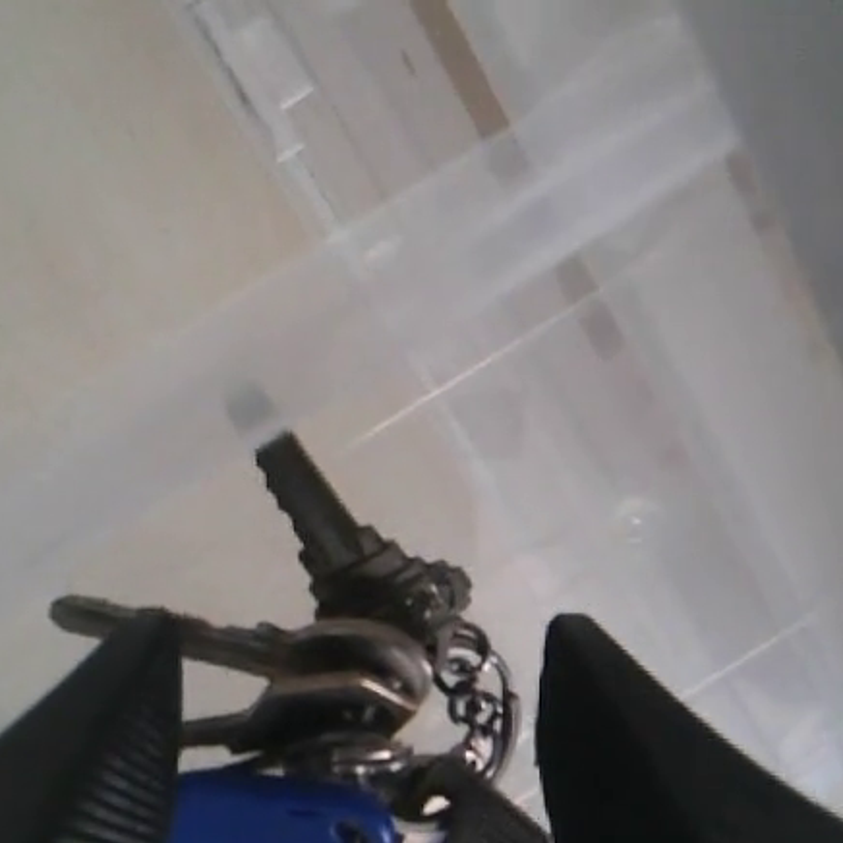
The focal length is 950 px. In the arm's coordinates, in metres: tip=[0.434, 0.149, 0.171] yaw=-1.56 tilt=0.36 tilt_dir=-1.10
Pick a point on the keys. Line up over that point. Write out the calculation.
Keys: at (345, 668)
Spot straight below the gripper: (337, 628)
Gap right in the picture: about 0.001 m
Gap up in the picture: about -0.006 m
Picture right, in the arm's axes = (cos(yaw), sin(yaw)) = (cos(-1.56), sin(-1.56)) = (0.011, -1.000)
Picture up, in the arm's axes = (-sin(yaw), cos(yaw)) = (1.000, 0.011)
Move = gap right * picture right + gap up * picture up = 0.001 * (0.011, -1.000) + (-0.006) * (1.000, 0.011) = (-0.006, -0.001) m
Goal = tip + move = (0.434, 0.149) + (-0.006, -0.001) = (0.428, 0.148) m
Distance to move = sqrt((-0.006)^2 + (-0.001)^2) = 0.006 m
Already lined up (within 0.02 m)? 0.006 < 0.02, so yes
